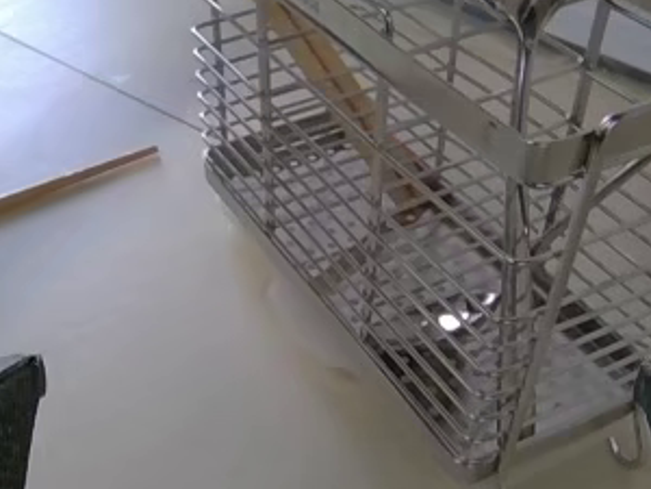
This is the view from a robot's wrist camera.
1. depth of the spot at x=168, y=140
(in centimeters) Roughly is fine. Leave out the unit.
46
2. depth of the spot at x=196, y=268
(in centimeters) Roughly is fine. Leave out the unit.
37
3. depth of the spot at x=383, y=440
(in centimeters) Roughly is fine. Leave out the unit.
30
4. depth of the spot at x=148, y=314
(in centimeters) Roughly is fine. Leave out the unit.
35
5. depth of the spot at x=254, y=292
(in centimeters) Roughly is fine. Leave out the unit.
36
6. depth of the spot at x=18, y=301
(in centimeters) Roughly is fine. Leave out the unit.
36
